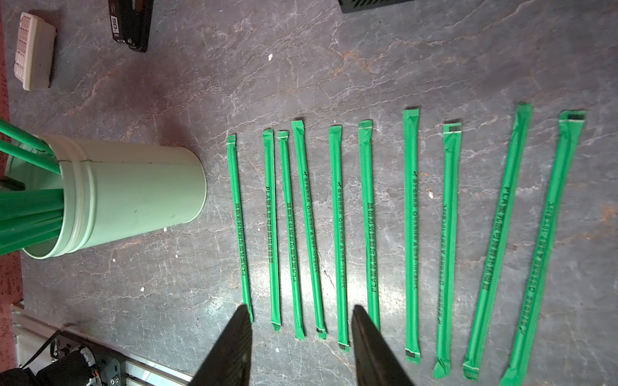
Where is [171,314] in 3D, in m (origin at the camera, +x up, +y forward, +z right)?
(-0.180, 0.383, -0.219)

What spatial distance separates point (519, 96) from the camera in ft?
0.70

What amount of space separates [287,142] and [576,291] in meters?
0.30

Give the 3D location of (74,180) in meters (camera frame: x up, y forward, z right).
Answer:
(0.009, 0.192, -0.193)

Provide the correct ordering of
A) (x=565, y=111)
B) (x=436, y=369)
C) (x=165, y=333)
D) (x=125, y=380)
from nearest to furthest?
(x=565, y=111), (x=436, y=369), (x=165, y=333), (x=125, y=380)

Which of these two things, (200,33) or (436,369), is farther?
(200,33)

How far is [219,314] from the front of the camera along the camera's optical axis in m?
0.35

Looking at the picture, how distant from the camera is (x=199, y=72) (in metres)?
0.33

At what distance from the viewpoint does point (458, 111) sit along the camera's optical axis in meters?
0.23

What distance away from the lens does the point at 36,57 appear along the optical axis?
40.3 centimetres

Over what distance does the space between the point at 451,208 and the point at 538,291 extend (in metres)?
0.09

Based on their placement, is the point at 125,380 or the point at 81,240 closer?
the point at 81,240

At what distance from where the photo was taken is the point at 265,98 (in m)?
0.29

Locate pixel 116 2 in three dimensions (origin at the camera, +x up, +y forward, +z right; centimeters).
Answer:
(24.2, 31.1, -26.3)

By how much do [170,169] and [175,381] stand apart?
331 mm

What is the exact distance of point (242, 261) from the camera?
32.5 cm

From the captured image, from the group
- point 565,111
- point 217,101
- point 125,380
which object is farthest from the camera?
point 125,380

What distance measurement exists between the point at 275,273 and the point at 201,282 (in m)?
0.13

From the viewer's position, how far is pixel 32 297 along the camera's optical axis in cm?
53.2

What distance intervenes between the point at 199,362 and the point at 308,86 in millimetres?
403

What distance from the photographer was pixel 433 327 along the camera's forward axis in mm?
253

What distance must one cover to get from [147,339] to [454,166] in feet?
1.69

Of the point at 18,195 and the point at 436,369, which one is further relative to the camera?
the point at 436,369
